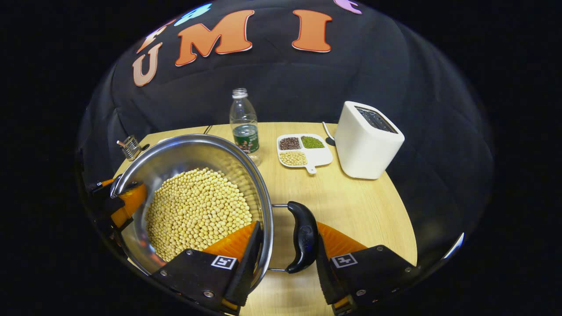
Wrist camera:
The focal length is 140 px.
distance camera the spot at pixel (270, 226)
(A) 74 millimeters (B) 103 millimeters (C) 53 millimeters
(B)
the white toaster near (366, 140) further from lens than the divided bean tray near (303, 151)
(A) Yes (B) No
(B)
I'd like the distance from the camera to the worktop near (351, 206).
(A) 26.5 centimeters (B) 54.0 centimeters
(A)
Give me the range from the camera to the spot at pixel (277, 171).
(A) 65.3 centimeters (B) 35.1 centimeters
(B)
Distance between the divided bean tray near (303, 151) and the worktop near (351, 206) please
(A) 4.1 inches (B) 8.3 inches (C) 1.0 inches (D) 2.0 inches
(B)
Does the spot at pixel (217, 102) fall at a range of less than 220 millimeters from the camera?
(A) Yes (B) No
(B)
